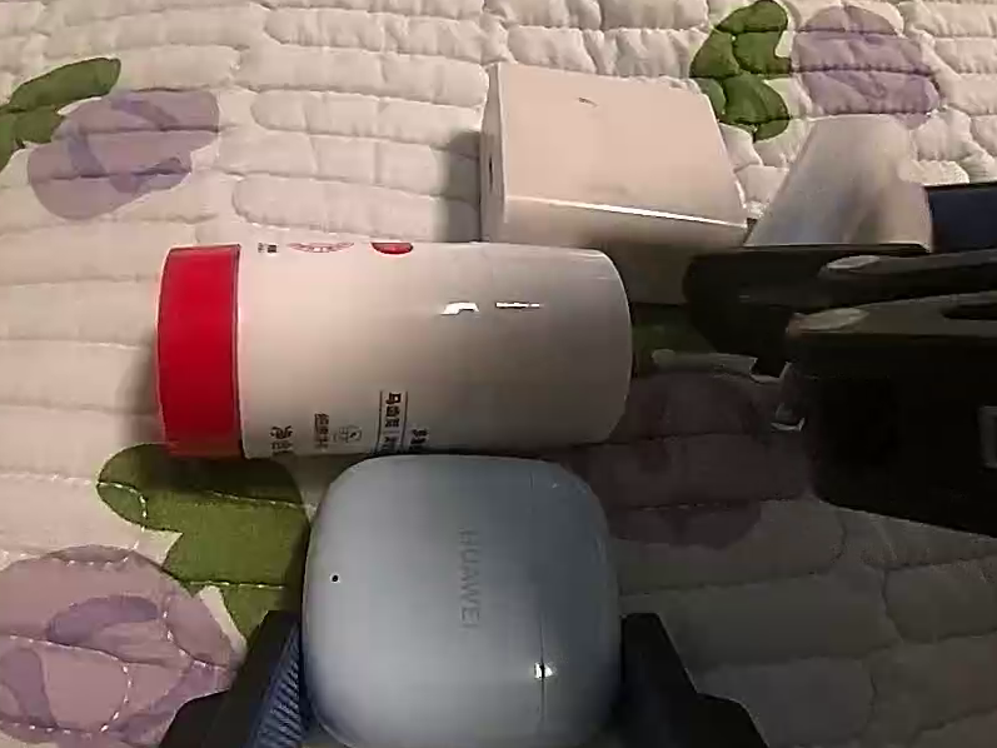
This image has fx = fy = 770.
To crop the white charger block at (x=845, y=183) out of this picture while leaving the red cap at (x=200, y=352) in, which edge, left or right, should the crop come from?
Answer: Right.
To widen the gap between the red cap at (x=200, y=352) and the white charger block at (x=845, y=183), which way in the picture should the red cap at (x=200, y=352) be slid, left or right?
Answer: Left.
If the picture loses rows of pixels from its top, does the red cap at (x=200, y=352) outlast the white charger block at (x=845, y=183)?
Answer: Yes.
